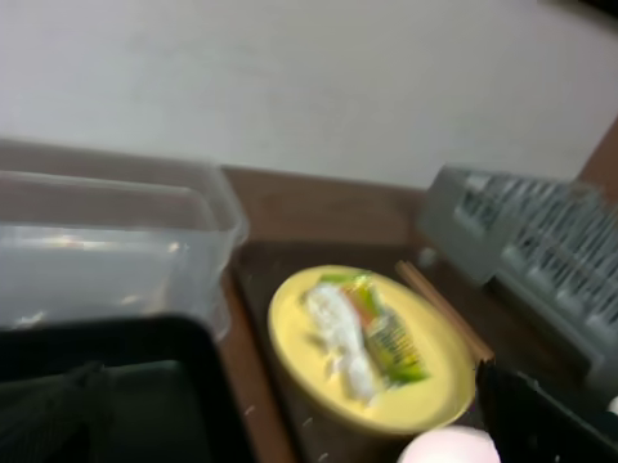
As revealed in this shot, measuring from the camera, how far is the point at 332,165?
0.704 metres

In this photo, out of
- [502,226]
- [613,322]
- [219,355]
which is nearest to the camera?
[219,355]

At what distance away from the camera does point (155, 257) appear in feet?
0.895

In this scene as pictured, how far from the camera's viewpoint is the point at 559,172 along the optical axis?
0.962 meters

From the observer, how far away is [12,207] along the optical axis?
32.5cm

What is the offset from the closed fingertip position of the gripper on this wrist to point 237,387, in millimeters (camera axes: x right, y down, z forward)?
(-48, 80, 206)

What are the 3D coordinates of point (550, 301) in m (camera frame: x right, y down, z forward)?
(0.268, 0.078, 0.473)

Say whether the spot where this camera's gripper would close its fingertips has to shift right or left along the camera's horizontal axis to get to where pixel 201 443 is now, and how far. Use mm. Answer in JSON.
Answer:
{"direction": "left", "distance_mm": 62}

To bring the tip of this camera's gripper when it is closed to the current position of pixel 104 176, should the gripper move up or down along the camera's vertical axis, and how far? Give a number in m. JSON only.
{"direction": "up", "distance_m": 0.081}

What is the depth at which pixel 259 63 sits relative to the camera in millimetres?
563

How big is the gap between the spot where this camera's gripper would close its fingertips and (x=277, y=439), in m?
0.210

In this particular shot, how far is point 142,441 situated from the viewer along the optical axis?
0.244 metres

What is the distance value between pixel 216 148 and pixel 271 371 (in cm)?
38.0

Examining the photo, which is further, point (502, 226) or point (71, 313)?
point (502, 226)

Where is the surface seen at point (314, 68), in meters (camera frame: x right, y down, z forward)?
(0.007, -0.233, 0.599)

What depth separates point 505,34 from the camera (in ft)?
2.281

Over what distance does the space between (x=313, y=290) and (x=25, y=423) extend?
13.13 inches

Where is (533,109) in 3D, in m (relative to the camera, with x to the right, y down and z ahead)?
(0.433, -0.235, 0.820)

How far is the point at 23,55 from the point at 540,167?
3.119ft

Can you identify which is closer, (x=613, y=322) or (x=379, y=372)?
(x=379, y=372)

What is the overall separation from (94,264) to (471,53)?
668mm

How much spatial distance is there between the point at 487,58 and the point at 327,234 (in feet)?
1.424

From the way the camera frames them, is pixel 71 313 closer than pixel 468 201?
Yes

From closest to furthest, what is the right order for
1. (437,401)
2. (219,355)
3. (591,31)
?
(219,355) → (437,401) → (591,31)

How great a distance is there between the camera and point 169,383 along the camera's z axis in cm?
28.2

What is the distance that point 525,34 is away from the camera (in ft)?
2.337

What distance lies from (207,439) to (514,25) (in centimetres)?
75.4
